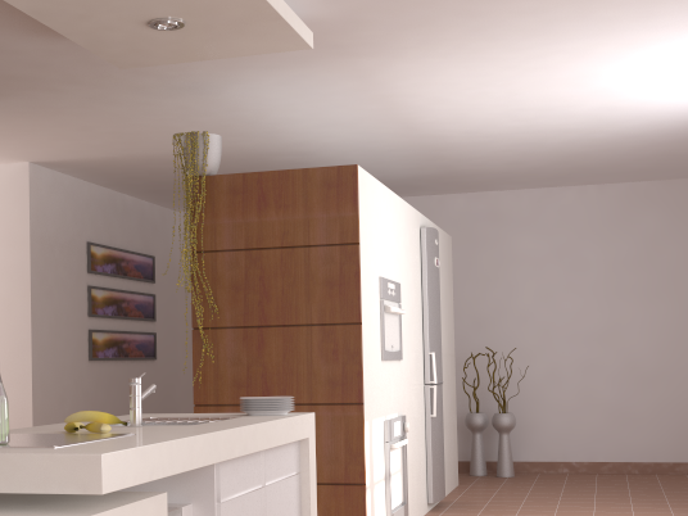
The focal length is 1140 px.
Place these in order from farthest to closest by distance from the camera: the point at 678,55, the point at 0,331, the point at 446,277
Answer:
the point at 446,277 > the point at 0,331 > the point at 678,55

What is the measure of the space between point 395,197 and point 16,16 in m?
2.77

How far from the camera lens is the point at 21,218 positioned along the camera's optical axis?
26.4ft

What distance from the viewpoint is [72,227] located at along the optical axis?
8.72m

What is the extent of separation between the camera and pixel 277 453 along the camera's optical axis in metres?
4.38

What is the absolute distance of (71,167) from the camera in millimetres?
8373

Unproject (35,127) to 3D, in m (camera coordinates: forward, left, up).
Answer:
(6.95, 1.91, 0.81)

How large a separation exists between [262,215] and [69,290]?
3.26 metres

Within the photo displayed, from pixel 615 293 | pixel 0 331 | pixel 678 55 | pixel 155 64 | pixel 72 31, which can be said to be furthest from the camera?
pixel 615 293

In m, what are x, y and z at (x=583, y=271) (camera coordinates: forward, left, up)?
(10.13, -2.07, -0.12)

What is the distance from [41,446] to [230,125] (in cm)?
434

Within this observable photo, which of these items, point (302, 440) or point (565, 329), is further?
point (565, 329)

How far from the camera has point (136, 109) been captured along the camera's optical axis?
6.58 meters

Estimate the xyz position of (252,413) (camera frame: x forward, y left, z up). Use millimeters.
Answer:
(4605, 374, -636)

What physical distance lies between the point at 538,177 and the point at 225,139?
3.20m

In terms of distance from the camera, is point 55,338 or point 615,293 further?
point 615,293

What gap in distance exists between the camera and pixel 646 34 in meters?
5.49

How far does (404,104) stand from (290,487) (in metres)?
2.90

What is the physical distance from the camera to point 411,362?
23.5ft

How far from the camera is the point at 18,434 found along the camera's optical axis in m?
3.51

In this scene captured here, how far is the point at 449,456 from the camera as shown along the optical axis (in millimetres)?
8731

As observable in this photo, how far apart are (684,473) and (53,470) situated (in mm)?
8000

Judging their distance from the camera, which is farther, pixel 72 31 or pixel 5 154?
pixel 5 154
